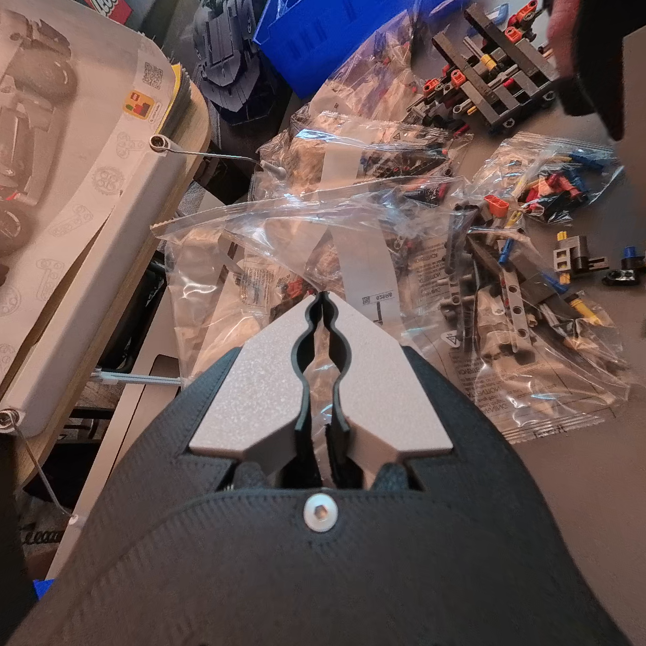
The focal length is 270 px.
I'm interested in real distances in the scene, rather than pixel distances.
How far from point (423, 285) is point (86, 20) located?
0.952ft

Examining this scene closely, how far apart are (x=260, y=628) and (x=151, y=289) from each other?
4.444 ft

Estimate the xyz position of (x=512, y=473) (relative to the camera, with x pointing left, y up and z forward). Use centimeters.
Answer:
(-4.1, -3.2, 5.9)

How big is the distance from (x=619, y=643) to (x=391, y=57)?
0.442 m

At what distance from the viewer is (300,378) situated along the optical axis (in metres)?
0.085

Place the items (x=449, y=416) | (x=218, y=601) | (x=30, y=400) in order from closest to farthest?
(x=218, y=601) → (x=449, y=416) → (x=30, y=400)

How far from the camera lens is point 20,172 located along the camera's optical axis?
0.172 m

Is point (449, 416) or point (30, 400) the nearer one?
point (449, 416)

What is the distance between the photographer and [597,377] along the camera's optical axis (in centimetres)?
16.0

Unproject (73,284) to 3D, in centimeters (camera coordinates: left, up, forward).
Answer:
(15.0, 2.3, 16.5)

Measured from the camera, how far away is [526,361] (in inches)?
7.07

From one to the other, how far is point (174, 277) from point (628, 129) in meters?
0.465

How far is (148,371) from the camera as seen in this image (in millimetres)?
443

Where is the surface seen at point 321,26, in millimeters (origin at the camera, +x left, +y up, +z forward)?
(2, 402, 371)

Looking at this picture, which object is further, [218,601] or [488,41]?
[488,41]

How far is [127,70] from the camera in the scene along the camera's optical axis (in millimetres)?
188

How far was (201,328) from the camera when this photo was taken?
37.9 cm

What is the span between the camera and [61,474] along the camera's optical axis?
1410 millimetres

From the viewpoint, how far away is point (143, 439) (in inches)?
2.57

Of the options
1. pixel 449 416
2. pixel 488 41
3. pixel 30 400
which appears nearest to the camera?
pixel 449 416

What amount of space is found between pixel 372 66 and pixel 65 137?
0.334 m

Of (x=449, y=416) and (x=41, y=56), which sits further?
(x=41, y=56)

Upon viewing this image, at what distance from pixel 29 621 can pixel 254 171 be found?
19.63 inches
